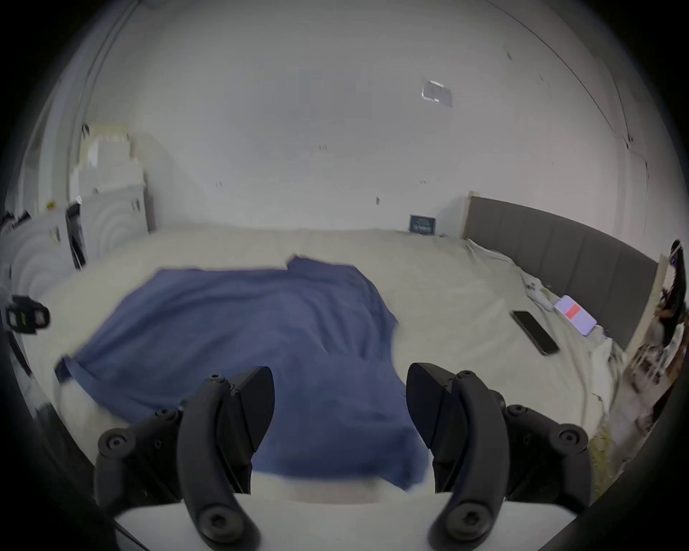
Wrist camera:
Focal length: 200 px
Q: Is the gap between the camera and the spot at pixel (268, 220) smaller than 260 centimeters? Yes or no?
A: yes
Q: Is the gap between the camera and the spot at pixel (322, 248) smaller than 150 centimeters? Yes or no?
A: yes
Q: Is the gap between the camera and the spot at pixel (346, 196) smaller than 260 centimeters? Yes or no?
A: yes
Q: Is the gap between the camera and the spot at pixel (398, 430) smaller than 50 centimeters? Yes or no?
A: yes
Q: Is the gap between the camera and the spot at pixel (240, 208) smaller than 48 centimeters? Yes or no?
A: no
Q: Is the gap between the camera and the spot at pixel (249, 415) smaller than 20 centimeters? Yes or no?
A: yes
